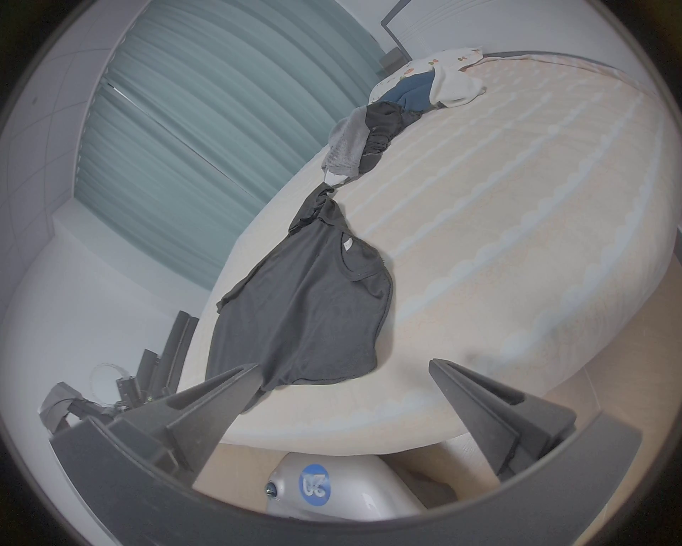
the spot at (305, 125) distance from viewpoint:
1238 millimeters
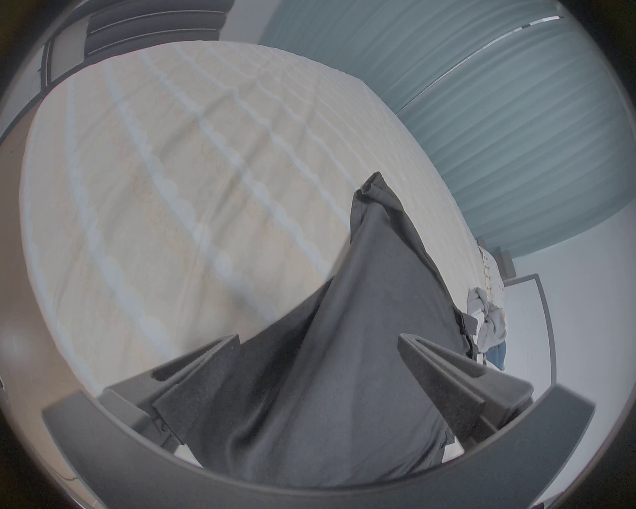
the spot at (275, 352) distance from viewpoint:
123 millimeters
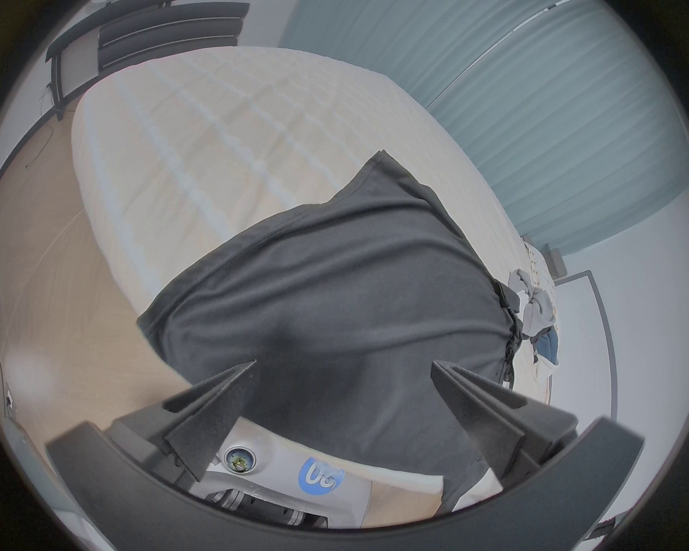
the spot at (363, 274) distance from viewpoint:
198 millimeters
